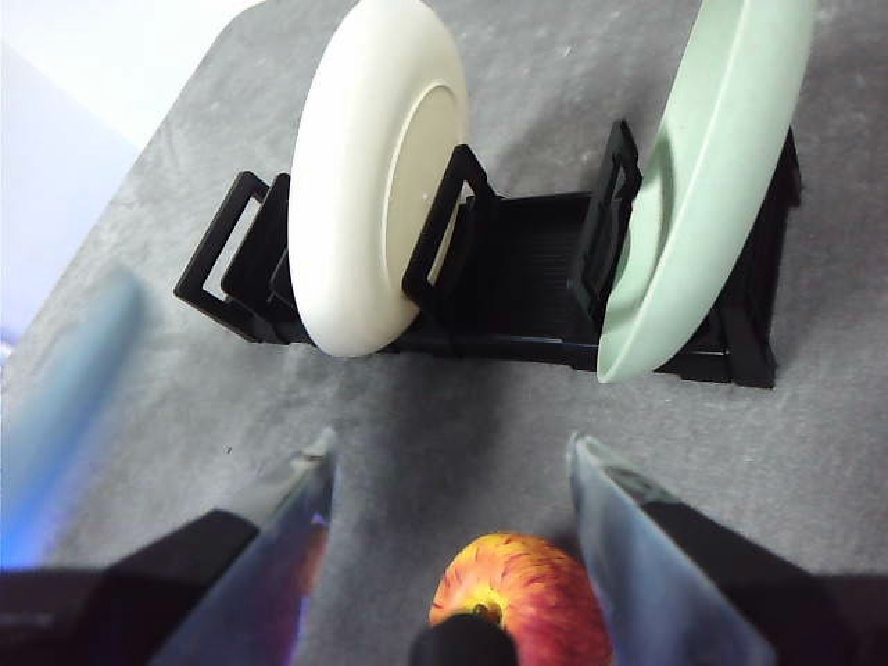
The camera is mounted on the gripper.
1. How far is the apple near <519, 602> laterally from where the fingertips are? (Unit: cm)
2.5 cm right
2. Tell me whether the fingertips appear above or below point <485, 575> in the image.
above
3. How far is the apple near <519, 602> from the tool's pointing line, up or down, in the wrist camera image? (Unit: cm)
11.2 cm down
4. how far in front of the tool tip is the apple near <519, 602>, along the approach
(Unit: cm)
7.2 cm
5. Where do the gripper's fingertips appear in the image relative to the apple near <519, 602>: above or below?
above
